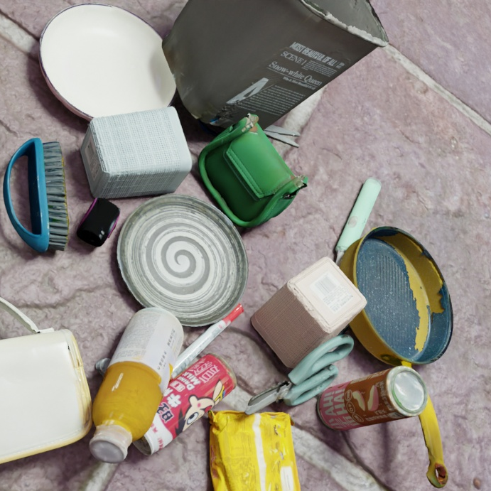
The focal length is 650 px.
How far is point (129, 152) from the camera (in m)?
0.773
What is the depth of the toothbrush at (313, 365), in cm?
86.0
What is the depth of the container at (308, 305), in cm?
81.4
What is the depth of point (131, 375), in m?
0.663
